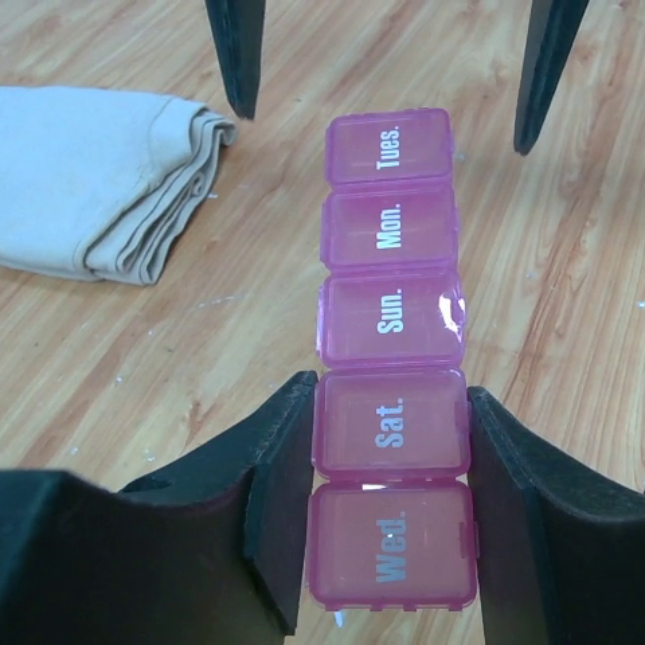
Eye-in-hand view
Side to side, the width of the pink pill organiser strip at [391, 543] is about 0.04 metres.
In the real world, the longest dimension of the pink pill organiser strip at [391, 543] is about 0.14 metres.
The depth of the pink pill organiser strip at [391, 543] is 0.12 metres.
